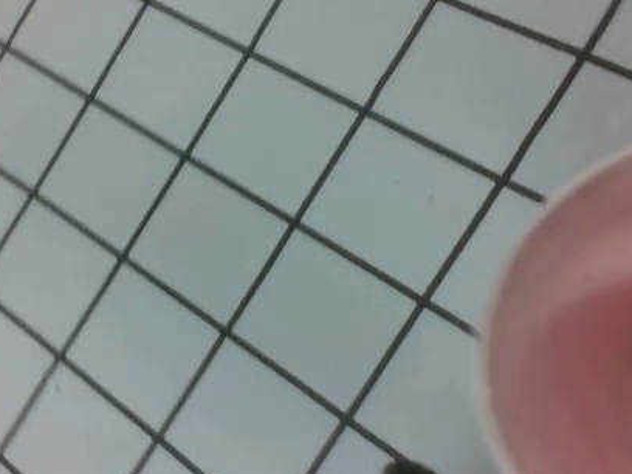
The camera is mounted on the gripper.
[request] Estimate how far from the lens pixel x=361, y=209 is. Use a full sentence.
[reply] Pixel x=361, y=209 has a depth from the camera of 25.3 centimetres.
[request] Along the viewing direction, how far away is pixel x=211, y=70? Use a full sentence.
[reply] Looking through the camera, pixel x=211, y=70 is about 27.9 centimetres away.
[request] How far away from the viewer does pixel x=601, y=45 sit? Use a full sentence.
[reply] In camera coordinates, pixel x=601, y=45 has a depth of 24.1 centimetres.
